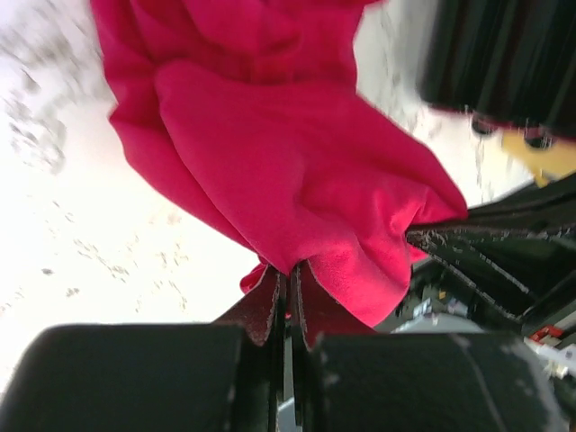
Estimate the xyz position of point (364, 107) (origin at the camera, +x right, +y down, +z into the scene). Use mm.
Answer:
(48, -75, 239)

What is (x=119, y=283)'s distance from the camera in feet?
0.933

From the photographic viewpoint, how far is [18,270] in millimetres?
242

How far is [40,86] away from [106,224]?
0.099 m

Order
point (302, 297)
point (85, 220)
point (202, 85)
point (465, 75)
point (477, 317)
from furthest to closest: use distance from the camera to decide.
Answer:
point (477, 317) > point (465, 75) > point (85, 220) > point (202, 85) > point (302, 297)

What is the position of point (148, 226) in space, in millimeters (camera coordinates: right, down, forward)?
(-114, 7, 277)

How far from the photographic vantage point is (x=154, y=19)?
0.212 meters

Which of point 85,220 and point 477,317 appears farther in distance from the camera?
point 477,317

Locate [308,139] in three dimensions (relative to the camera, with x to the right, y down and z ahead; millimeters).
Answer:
(10, -50, 223)

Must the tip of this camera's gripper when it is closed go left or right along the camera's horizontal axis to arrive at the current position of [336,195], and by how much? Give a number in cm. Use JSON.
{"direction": "right", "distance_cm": 2.6}

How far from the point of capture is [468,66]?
0.307 meters

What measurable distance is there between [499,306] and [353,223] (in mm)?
104

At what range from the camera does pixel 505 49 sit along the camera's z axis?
27.7 cm

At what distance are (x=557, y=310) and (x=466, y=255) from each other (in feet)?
0.172

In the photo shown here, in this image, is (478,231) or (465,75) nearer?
(478,231)

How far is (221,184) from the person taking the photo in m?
0.191

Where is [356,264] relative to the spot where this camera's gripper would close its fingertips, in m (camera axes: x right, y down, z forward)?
(0.032, 0.004, 0.019)

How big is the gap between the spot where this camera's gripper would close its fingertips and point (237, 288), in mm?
218

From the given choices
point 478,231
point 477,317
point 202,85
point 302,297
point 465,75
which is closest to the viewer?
point 302,297

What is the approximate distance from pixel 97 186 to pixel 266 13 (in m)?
0.167

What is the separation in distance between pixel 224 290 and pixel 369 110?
215 millimetres

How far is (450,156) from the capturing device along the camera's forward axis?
443 mm

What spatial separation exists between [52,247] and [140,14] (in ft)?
0.548

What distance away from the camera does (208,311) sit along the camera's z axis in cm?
34.6

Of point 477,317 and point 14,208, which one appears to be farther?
point 477,317

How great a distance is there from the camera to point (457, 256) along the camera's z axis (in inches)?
8.43

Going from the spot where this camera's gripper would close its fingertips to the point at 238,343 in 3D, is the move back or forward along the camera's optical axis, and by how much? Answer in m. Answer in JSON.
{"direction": "back", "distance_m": 0.112}
